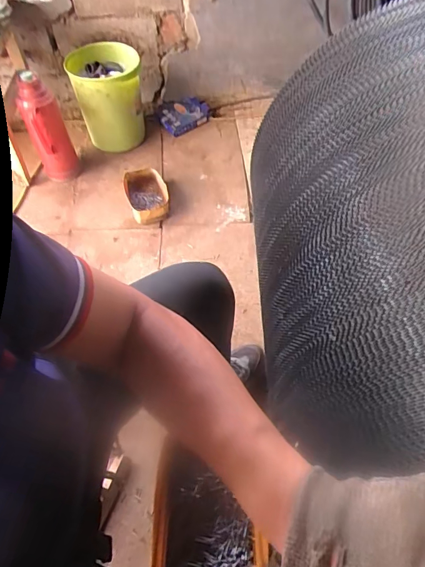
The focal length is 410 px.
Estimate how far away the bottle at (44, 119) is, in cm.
127.9
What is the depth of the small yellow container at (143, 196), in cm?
134.0
